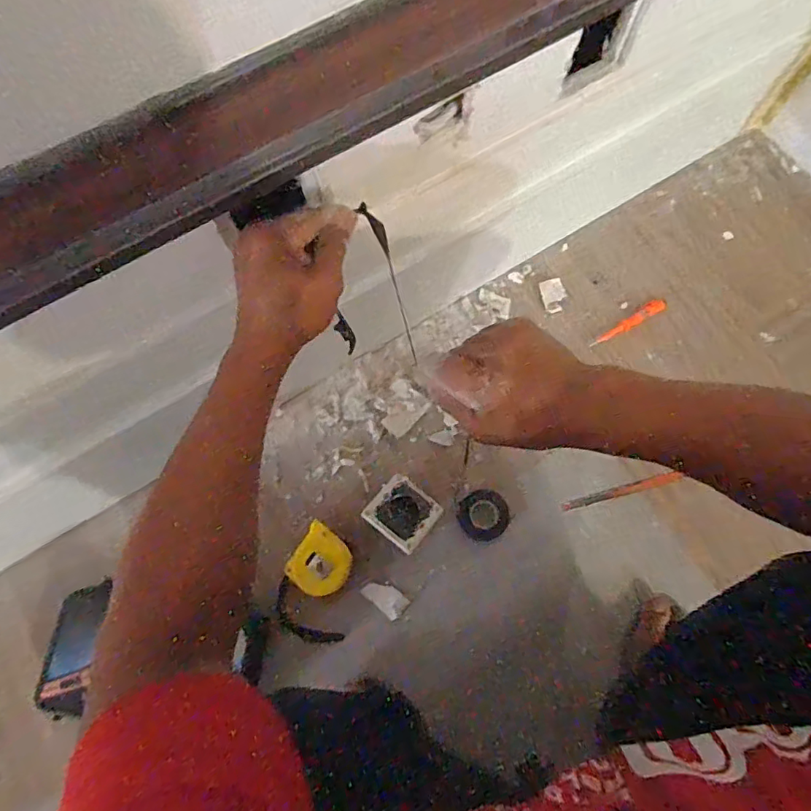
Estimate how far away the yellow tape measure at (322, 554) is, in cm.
68.1
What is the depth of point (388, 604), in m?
0.688
